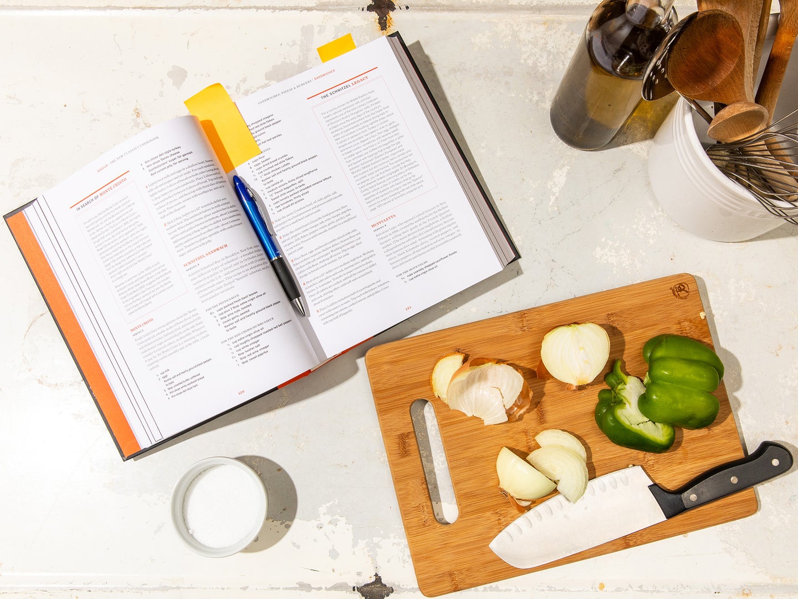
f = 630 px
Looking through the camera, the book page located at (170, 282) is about 55.4 centimetres away.
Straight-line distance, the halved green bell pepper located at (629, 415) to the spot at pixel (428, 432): 18.6 centimetres.
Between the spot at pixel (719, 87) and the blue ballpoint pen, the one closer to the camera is the spot at pixel (719, 87).
